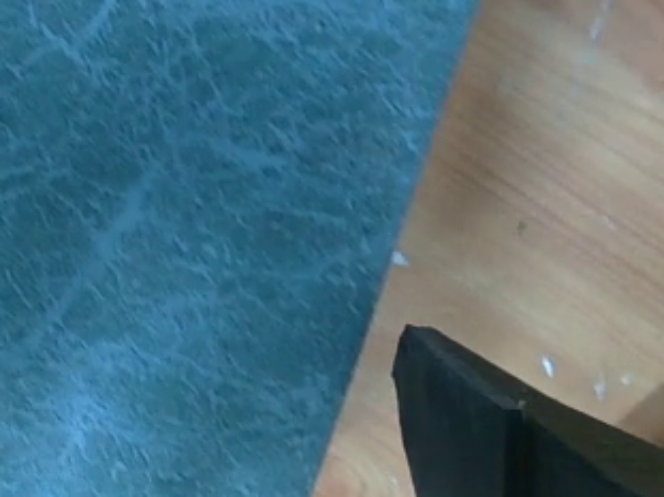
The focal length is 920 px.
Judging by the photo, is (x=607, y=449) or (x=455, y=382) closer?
(x=607, y=449)

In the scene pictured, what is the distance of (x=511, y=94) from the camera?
6.14 inches

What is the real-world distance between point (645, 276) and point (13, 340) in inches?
4.27

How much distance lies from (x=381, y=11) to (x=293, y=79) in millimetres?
13

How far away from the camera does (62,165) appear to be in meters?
0.120

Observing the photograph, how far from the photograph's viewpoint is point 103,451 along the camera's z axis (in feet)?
0.460

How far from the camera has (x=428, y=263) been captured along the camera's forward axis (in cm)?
16.8

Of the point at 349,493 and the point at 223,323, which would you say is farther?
the point at 349,493

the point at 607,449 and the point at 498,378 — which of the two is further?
the point at 498,378

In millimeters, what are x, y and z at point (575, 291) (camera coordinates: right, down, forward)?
(42, 7, 172)

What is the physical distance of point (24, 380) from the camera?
0.440ft

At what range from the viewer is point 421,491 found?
14.0cm

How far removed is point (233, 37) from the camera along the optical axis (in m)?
0.114

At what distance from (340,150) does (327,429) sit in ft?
0.146

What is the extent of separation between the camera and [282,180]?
123mm

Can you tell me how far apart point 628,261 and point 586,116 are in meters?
0.028

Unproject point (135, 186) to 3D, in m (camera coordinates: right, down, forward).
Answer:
(-0.027, -0.008, 0.122)

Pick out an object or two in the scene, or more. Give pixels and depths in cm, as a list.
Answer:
- grey-blue hard case [212,129]: 11.9 cm
